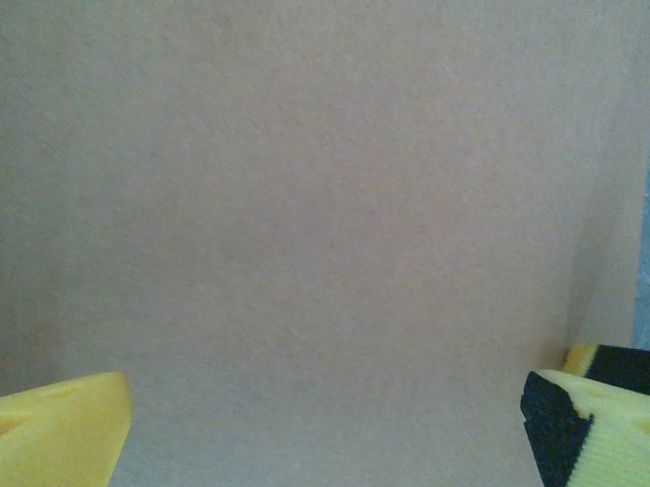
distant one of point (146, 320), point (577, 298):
point (577, 298)
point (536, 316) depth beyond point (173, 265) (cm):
7.4
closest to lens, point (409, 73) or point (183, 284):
point (183, 284)
